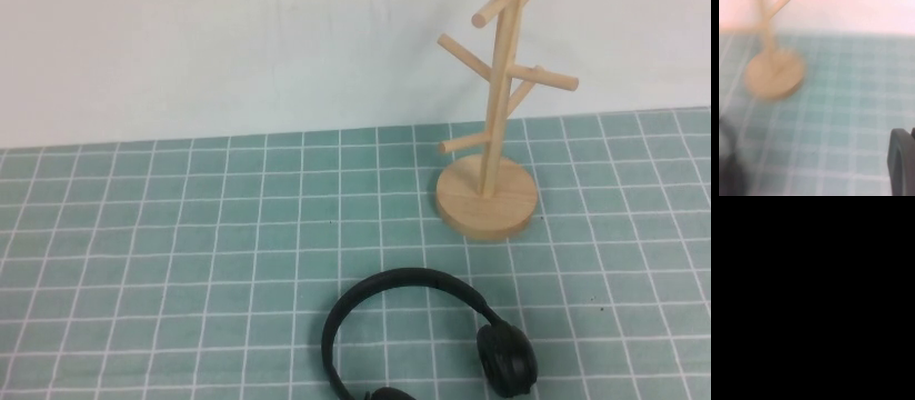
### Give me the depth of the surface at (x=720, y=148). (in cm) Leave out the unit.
36.8

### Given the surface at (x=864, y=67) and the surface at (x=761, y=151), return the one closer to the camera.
surface at (x=761, y=151)

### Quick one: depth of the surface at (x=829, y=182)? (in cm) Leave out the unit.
33.2

